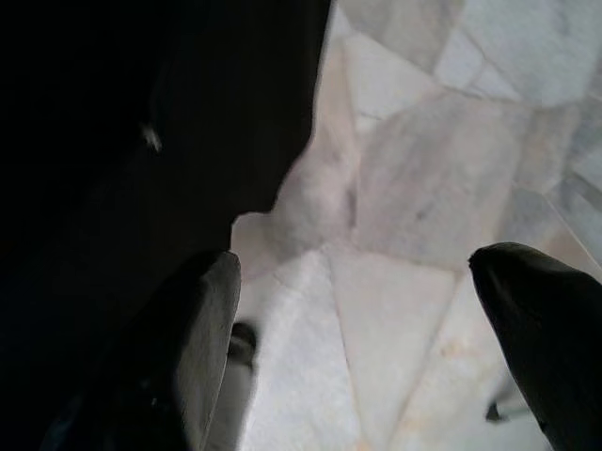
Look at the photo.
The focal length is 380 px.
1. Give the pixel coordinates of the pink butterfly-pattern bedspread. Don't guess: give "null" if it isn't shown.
null
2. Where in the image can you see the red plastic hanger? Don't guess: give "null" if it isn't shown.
null
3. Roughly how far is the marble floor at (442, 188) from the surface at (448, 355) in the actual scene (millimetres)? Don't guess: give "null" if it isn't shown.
About 301 millimetres
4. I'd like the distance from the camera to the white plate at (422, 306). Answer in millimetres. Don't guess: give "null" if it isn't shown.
null
